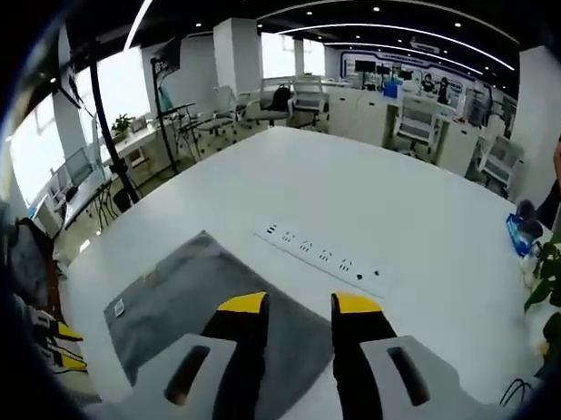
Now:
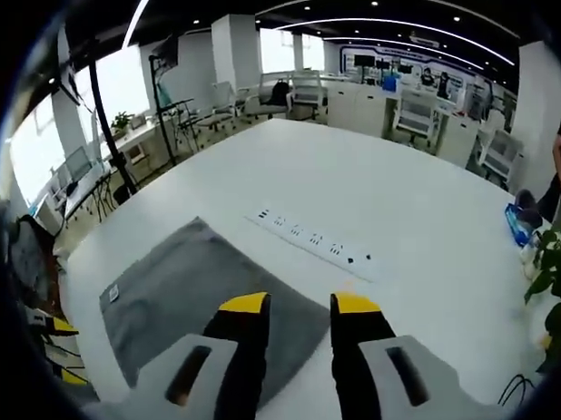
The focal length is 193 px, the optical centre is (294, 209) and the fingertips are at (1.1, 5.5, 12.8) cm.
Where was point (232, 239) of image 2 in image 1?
[241, 255]
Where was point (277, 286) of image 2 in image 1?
[288, 303]
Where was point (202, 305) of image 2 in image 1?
[208, 315]
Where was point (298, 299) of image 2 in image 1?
[309, 317]
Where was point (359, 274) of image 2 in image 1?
[369, 290]
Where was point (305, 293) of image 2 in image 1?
[315, 310]
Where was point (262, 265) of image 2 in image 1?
[272, 282]
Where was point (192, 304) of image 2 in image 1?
[201, 318]
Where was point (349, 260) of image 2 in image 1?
[358, 277]
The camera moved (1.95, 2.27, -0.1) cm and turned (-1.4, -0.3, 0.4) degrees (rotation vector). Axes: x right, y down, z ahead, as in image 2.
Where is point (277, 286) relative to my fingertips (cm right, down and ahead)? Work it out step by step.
Match in image 1: (288, 303)
Lens distortion: small
With the camera's turn undone = (288, 303) rotated by (1.4, 0.3, -0.4) degrees = (290, 297)
Shift in x = 290 - 277 = 13 px
Pixels from centre = 290 - 294 = -4 px
Depth = (focal length * move right - pixels from centre * move ahead) / shift = (193 * 1.95 - (-4) * (-0.1)) / 13 = (376.35 - 0.4) / 13 = 375.95 / 13 = 28.9 cm
Right of the camera: about -2.7 cm
Down from the camera: about 12.2 cm
From the fingertips = (right, down, depth) - fingertips = (-2.7, 12.2, 28.9) - (1.1, 5.5, 12.8) = (-3.8, 6.7, 16.1) cm
Between the fingers? no
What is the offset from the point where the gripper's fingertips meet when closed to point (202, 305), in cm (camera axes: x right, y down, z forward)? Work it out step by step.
Match in image 1: (208, 315)
Lens distortion: too large to triangulate
Depth by eye: about 25.3 cm
Right of the camera: about -14.5 cm
Down from the camera: about 15.2 cm
From the fingertips = (right, down, depth) - fingertips = (-14.5, 15.2, 25.3) - (1.1, 5.5, 12.8) = (-15.6, 9.7, 12.5) cm
Between the fingers? no
